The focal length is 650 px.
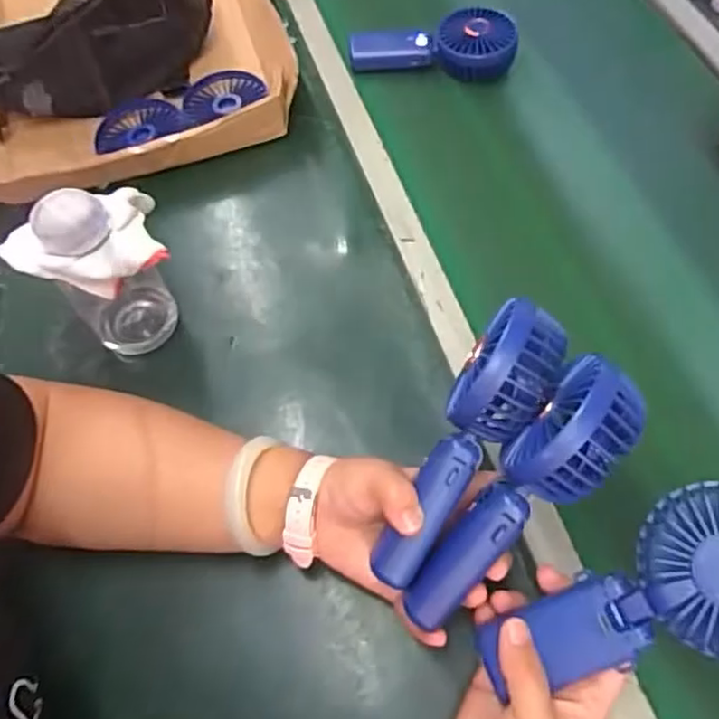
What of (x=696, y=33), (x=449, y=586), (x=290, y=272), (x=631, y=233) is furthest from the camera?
(x=696, y=33)

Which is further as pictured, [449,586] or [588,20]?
[588,20]

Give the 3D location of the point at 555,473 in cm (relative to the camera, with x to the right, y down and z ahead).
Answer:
(10.5, 6.1, 34.4)

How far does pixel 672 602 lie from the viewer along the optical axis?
12.86 inches

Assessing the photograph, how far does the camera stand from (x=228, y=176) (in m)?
0.631

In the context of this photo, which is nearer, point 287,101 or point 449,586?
point 449,586

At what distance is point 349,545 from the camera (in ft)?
1.361

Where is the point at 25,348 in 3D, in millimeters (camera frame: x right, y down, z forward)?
(-270, -10, 549)

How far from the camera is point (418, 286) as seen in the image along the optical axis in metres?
0.560

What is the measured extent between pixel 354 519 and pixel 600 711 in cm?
16.9

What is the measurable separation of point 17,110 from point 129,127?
0.101 m

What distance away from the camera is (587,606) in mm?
351

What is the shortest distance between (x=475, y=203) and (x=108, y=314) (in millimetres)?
371

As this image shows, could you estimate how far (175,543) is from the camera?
0.439 metres

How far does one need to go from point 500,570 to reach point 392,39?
0.560m

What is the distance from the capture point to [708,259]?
0.603 meters

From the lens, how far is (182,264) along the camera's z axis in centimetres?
57.7

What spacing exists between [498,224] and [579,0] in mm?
349

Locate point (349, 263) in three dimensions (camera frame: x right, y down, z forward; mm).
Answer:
(-8, -84, 563)

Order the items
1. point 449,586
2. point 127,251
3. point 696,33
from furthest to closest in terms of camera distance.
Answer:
point 696,33
point 127,251
point 449,586

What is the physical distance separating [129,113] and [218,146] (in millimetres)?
106

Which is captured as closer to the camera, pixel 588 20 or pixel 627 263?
pixel 627 263

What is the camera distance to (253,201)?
23.84 inches
